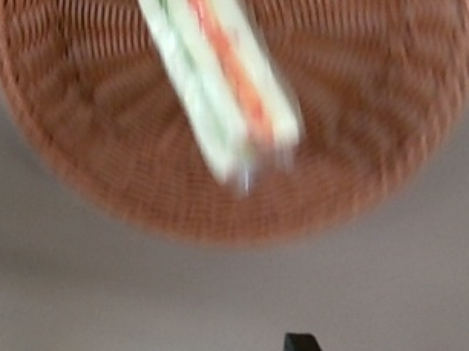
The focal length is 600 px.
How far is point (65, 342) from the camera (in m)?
0.537
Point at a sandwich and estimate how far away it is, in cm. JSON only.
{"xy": [212, 52], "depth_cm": 31.3}
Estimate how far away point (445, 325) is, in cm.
48.2
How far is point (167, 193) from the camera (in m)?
0.422
